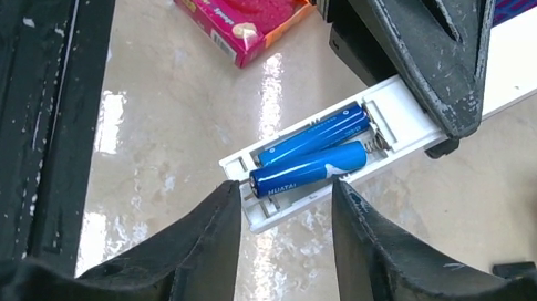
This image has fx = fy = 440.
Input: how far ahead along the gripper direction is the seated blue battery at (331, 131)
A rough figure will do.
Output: 0.02 metres.
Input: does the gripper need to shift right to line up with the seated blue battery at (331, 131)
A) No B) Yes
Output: B)
